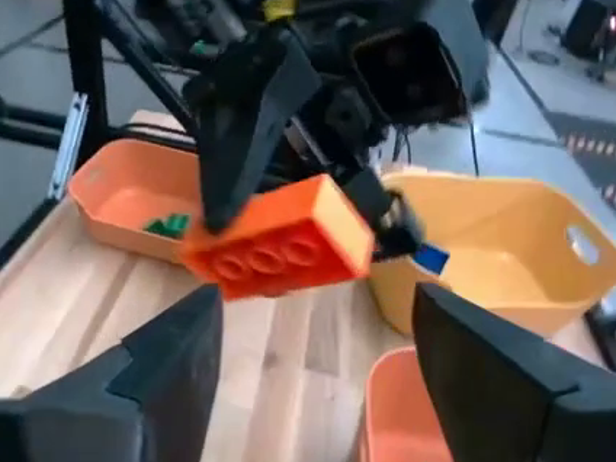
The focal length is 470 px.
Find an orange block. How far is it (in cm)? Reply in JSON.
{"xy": [295, 244], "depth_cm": 14.8}
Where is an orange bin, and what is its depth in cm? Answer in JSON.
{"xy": [134, 186], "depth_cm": 67.6}
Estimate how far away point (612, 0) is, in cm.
397.5
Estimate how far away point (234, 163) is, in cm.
16.8
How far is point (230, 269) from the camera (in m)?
0.17
